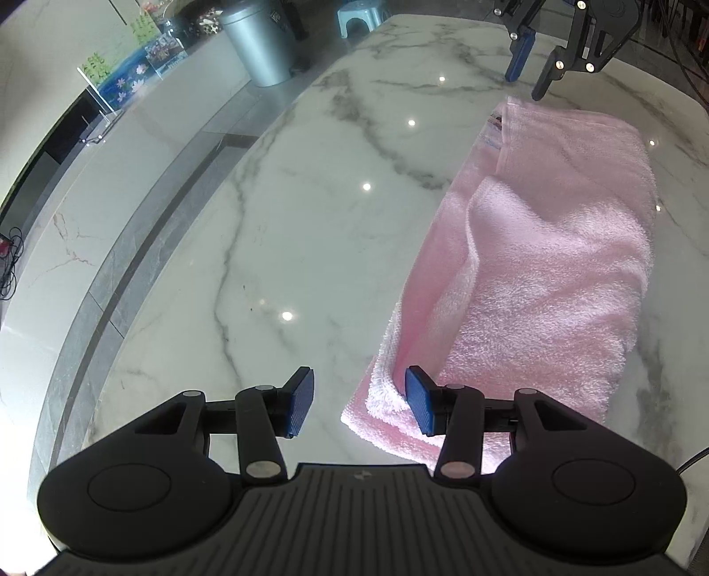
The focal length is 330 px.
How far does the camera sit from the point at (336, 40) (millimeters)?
Approximately 1154 millimeters

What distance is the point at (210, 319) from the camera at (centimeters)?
Approximately 26 centimeters

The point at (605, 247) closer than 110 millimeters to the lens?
No

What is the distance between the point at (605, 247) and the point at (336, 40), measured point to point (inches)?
Approximately 59 inches

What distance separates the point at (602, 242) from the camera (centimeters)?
Approximately 19 centimeters

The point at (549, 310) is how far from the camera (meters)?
Approximately 0.18 meters

